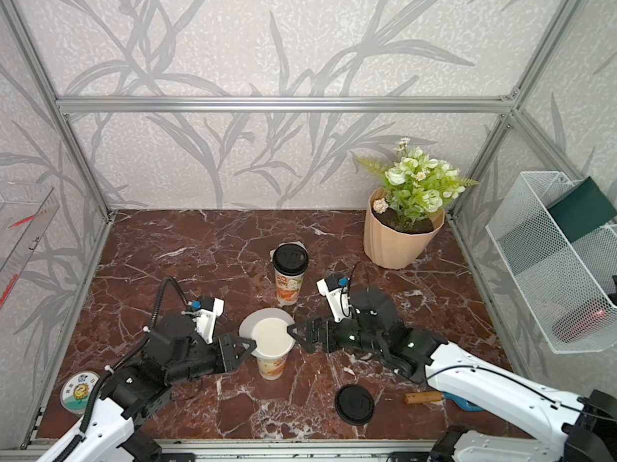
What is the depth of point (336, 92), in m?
0.958
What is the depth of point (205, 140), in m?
1.069
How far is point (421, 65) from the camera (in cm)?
90.8
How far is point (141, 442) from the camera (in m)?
0.672
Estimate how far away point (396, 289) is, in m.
1.043
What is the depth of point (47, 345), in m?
0.962
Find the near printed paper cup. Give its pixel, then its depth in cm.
(289, 286), 91.9 cm
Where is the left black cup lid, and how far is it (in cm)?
(288, 259), 88.1 cm
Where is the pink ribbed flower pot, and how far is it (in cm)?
(390, 241), 97.2 cm
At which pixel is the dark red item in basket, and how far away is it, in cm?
(587, 314), 62.7 cm
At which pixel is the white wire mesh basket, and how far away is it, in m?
(595, 285), 0.610 m
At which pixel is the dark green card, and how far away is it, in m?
(578, 213), 0.733 m
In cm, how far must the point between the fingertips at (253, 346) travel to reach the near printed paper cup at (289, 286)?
21.8
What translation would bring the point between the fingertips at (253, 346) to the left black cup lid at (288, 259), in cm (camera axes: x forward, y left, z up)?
13.7, -8.0, 17.1
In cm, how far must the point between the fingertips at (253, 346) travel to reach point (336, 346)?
16.4
